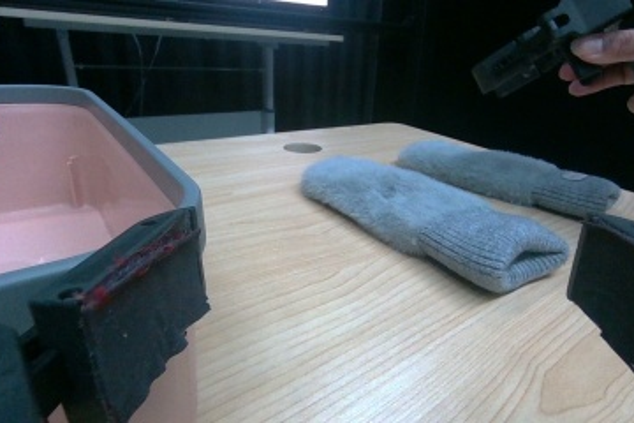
How much does the fluffy grey glove at (420,214) measure along its longest side? [cm] Return JSON. Answer: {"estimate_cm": 20.6}
Tell me how far into the scene the fluffy grey glove at (420,214) sits, measured from the camera. [cm] Return JSON. Answer: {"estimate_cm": 27.0}
